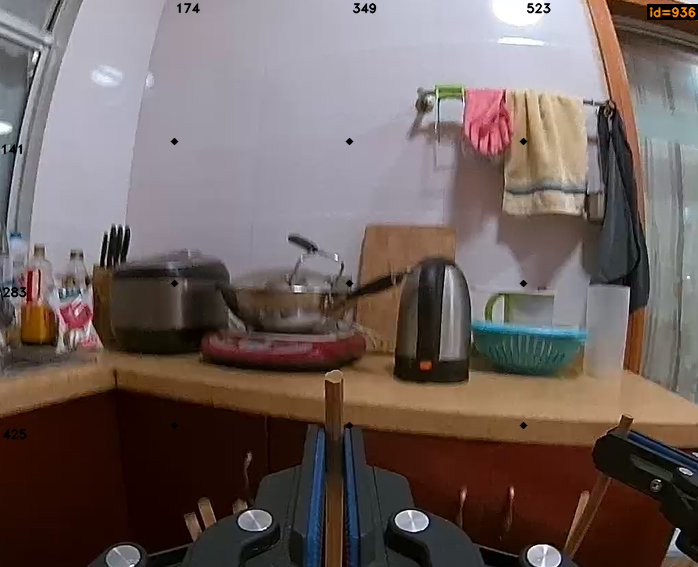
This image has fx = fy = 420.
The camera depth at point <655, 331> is 118.2 centimetres.
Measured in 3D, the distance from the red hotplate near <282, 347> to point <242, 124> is 91.5 centimetres.
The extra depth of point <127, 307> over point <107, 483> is 18.9 centimetres.
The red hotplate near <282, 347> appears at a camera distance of 80.0 centimetres.
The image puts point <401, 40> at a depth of 122.3 centimetres.
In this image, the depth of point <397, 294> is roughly 111.9 centimetres.
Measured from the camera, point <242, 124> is 136.5 centimetres away.
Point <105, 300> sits 100.3 centimetres from the camera.
